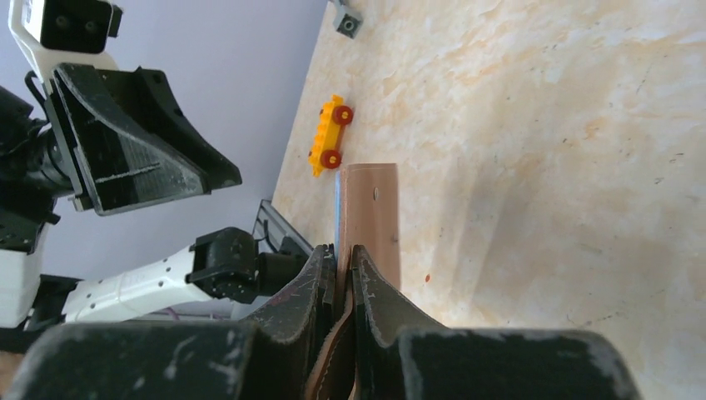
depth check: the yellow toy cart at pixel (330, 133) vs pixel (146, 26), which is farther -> pixel (146, 26)
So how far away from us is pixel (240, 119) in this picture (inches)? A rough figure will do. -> 29 inches
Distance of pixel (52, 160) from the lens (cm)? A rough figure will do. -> 27 centimeters
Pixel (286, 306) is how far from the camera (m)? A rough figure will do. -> 0.08 meters
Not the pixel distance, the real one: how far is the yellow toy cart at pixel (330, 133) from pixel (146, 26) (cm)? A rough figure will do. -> 41 centimeters
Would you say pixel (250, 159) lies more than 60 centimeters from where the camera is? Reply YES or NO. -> YES
